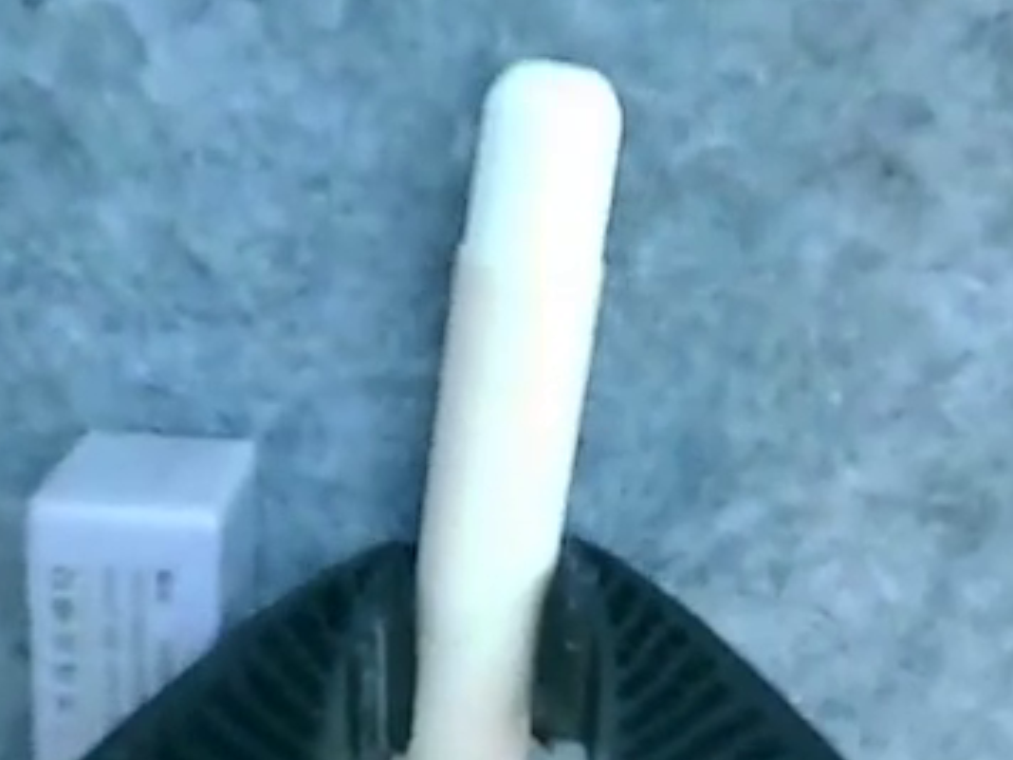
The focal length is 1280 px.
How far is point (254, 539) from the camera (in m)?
0.116
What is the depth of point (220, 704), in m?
0.097
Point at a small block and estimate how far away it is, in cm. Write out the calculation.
Pixel: (135, 576)
Edges: (31, 610), (221, 615)
Span in pixels = sqrt((221 - 31)^2 + (615 - 610)^2) = 190 px
Physical span ≈ 1.5 cm
Distance = focal length * physical span / span in pixels = 1280 * 1.5 / 190 = 10.1 cm
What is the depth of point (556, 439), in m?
0.109
